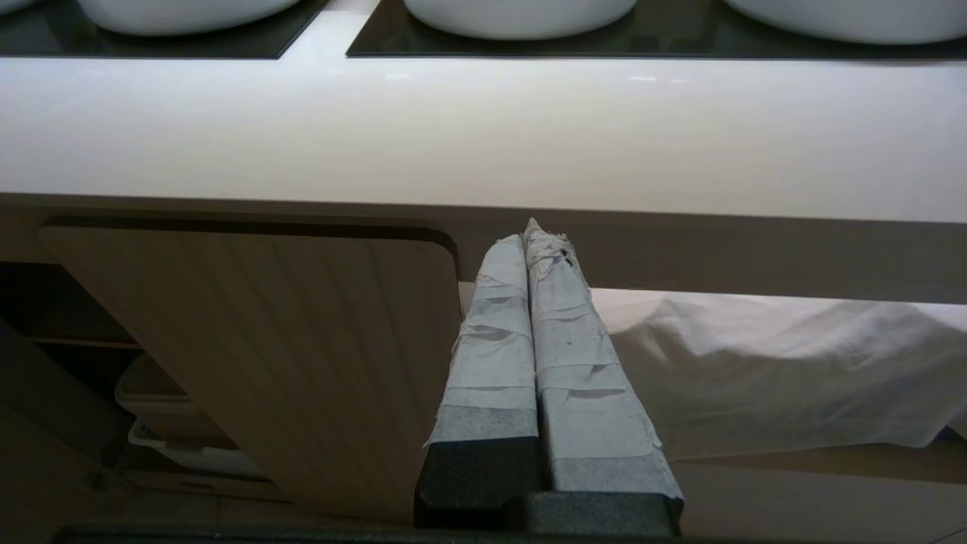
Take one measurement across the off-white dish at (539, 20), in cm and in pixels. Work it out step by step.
Actual size ≈ 24.4 cm
Edge pixels: (420, 20), (616, 20)
Size in pixels = 616 - 420 = 196 px
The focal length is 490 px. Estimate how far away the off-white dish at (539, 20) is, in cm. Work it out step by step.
Distance = focal length * actual size / size in pixels = 490 * 24.4 / 196 = 61.0 cm
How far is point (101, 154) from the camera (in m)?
0.439
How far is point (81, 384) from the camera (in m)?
0.936
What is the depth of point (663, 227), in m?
0.368
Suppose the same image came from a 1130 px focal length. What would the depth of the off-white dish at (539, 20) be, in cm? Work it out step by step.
Distance = focal length * actual size / size in pixels = 1130 * 24.4 / 196 = 140.7 cm
